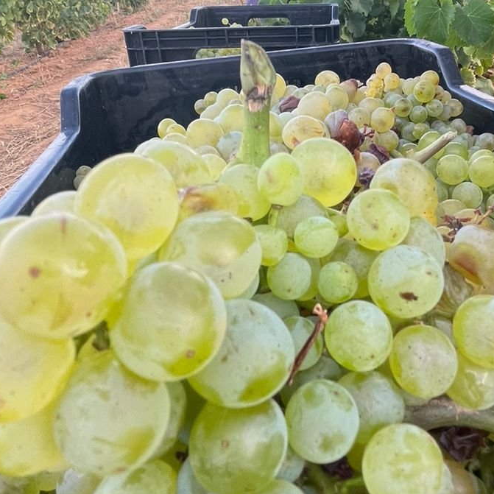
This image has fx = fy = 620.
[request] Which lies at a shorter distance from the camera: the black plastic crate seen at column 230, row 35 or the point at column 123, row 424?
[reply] the point at column 123, row 424
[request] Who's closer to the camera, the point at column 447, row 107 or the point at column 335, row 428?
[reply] the point at column 335, row 428
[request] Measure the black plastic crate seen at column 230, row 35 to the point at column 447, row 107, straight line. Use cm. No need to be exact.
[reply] 52cm
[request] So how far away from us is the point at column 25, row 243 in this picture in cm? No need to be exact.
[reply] 30cm
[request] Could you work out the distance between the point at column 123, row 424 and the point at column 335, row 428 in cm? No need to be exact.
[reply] 11cm
